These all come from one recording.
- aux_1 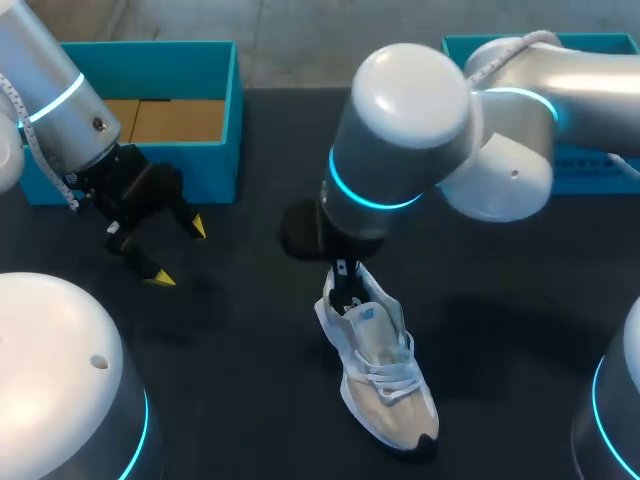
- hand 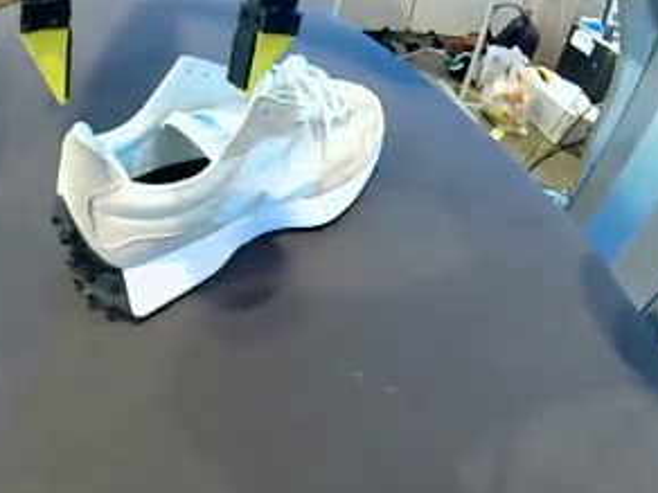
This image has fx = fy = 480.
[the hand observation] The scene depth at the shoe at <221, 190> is 11.2 inches.
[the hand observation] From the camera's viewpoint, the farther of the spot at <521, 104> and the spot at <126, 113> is the spot at <521, 104>.
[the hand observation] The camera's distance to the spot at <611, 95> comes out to 27.4 inches.
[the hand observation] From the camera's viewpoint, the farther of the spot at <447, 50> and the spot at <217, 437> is the spot at <447, 50>.
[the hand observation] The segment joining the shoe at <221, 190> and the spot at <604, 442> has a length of 12.3 inches.
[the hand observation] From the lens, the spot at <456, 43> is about 104.3 inches away.
